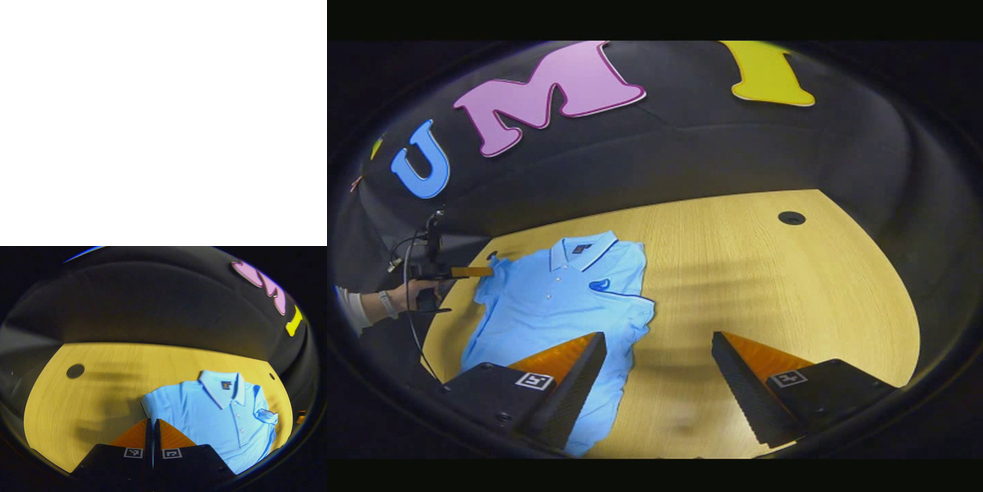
Input: So how far away from us is the wooden table near (90, 395) in this picture?
1) 0.10 m
2) 0.18 m
Output: 2
Input: What is the distance between the camera and the light blue polo shirt near (219, 413)?
1) 0.30 m
2) 0.20 m
Output: 2
Input: How much distance lies between the wooden table near (90, 395) and the light blue polo shirt near (219, 413), point to point?
1) 0.58 m
2) 1.19 m
3) 0.28 m
4) 2.46 m
Output: 3
Input: What is the depth value of point (231, 315)?
1) 0.46 m
2) 0.21 m
Output: 2
Input: Could you work out the distance between point (174, 369) and point (113, 385)?
1) 0.15 m
2) 0.07 m
Output: 1
